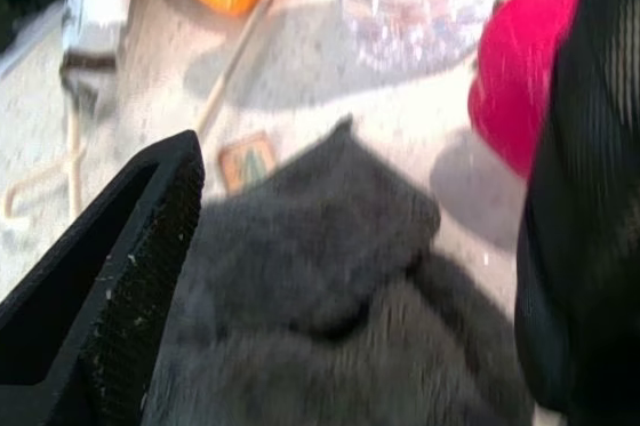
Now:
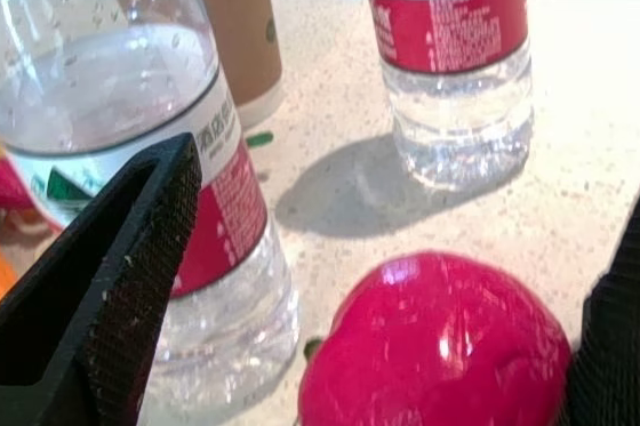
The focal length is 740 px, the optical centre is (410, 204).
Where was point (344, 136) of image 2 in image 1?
out of view
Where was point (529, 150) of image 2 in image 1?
out of view
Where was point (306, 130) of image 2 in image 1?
out of view
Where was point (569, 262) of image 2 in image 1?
out of view
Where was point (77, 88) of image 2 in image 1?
out of view
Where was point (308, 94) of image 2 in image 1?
out of view
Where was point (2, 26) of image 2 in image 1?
out of view
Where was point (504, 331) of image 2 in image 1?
out of view
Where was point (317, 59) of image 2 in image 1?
out of view
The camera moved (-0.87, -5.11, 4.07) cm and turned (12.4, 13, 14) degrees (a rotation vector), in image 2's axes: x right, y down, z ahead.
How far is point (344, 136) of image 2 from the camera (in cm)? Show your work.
Match in image 1: out of view, so can't triangulate
Depth by eye ≈ 37.7 cm
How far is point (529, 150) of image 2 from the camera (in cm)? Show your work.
Match in image 1: out of view, so can't triangulate
Depth by eye ≈ 35.0 cm
